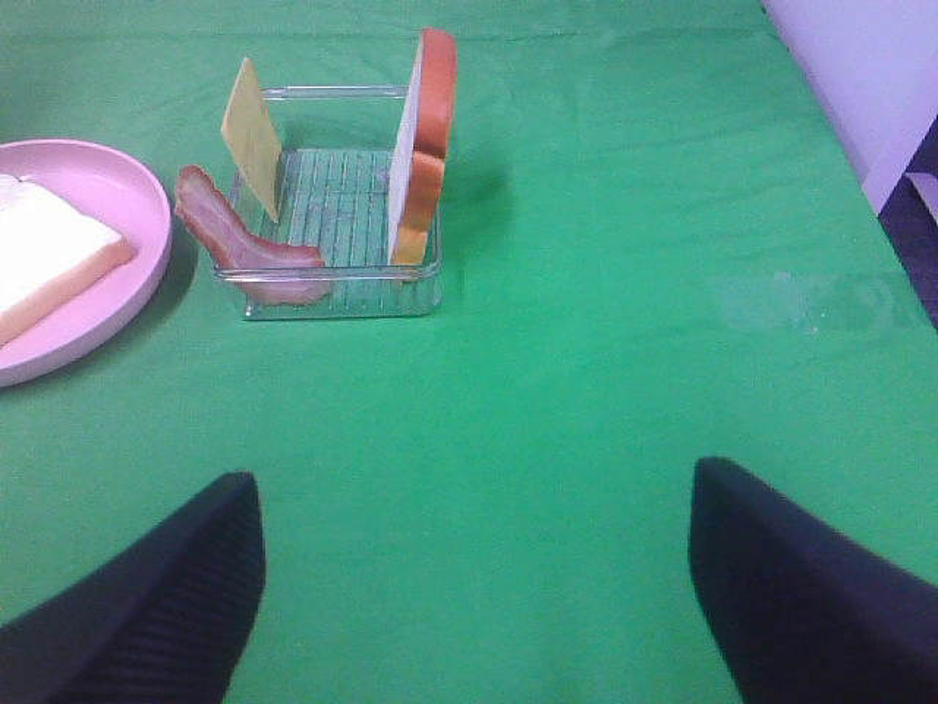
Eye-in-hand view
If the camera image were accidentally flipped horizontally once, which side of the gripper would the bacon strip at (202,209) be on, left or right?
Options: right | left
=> right
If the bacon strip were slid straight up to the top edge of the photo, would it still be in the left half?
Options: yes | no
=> yes
